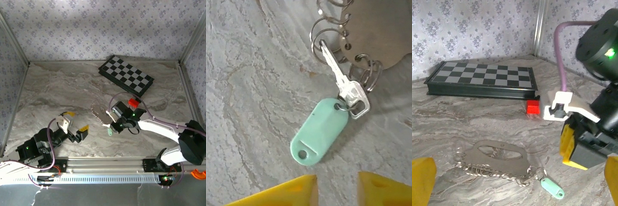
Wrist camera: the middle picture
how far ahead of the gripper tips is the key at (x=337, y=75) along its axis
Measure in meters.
Only counting the approach direction, the key at (x=337, y=75) is forward of the fingertip plane by 0.072 m.
